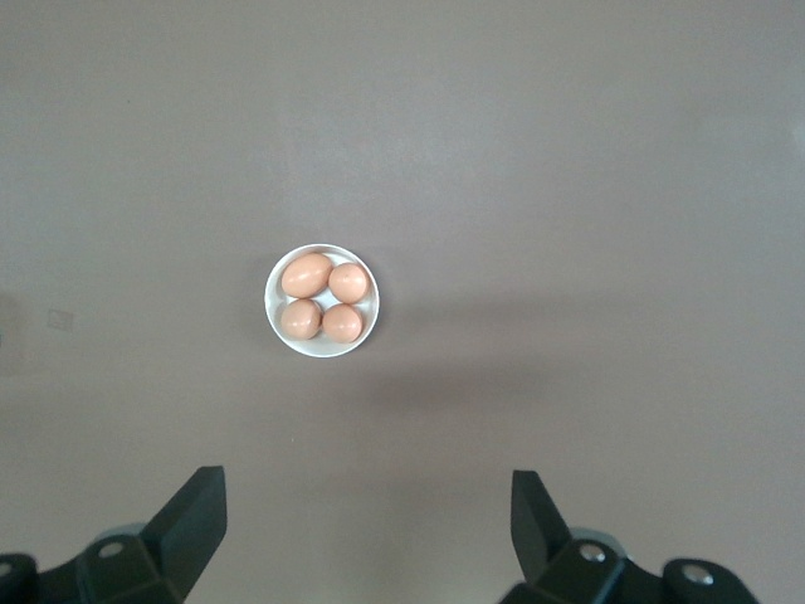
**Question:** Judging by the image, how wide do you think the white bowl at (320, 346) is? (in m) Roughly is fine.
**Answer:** 0.12

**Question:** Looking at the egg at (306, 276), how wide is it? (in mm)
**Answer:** 45

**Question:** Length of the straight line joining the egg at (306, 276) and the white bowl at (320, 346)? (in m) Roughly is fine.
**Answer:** 0.08

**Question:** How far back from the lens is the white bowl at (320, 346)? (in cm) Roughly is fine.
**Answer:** 52

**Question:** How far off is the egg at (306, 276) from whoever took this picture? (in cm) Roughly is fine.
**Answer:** 51

